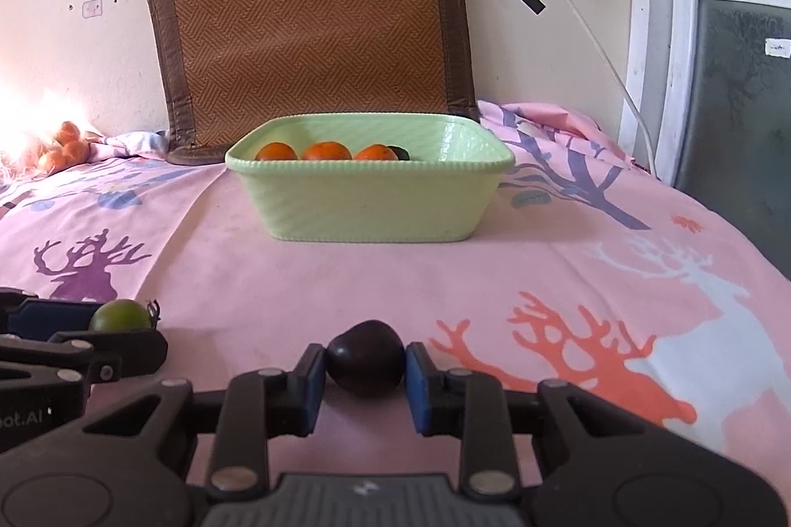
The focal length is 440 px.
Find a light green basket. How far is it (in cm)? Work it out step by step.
Position in the image: (435, 197)
Endpoints: (241, 177), (501, 177)
Size in the image = 501 − 241 = 260 px
True size ≈ 14.5 cm
Depth = focal length × true size ÷ size in the image = 440 × 14.5 ÷ 260 = 24.5 cm
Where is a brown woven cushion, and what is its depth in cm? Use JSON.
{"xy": [315, 2], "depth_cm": 45.4}
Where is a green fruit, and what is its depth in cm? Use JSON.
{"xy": [118, 315], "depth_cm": 15.5}
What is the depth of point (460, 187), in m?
0.23
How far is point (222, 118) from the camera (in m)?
0.52
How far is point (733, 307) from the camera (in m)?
0.19
